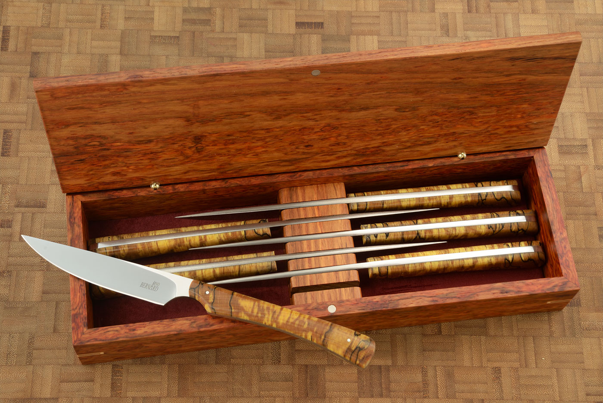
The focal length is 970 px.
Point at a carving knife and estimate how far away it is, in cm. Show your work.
Pixel: (205, 295)
Edge pixels: (22, 235), (374, 348)
Span in the image = √((374 − 22)² + (348 − 235)²) = 370 px
True span ≈ 21.7 cm
Depth = focal length × true span ÷ span in the image = 970 × 21.7 ÷ 370 = 56.9 cm
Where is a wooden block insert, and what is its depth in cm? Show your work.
Pixel: (324, 279)
Edge pixels: (307, 186), (330, 300)
Span in the image = √((330 − 307)² + (300 − 186)²) = 116 px
True span ≈ 7.2 cm
Depth = focal length × true span ÷ span in the image = 970 × 7.2 ÷ 116 = 60.2 cm
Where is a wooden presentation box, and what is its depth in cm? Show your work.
Pixel: (309, 146)
Edge pixels: (68, 197), (545, 142)
Span in the image = √((545 − 68)² + (197 − 142)²) = 480 px
True span ≈ 29.1 cm
Depth = focal length × true span ÷ span in the image = 970 × 29.1 ÷ 480 = 58.8 cm
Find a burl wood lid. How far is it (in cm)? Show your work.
Pixel: (304, 113)
Edge pixels: (51, 138), (565, 83)
Span in the image = √((565 − 51)² + (138 − 83)²) = 517 px
True span ≈ 30.9 cm
Depth = focal length × true span ÷ span in the image = 970 × 30.9 ÷ 517 = 58.0 cm
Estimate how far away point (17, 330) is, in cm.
63.3
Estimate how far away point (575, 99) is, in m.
0.71
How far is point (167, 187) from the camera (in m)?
0.61
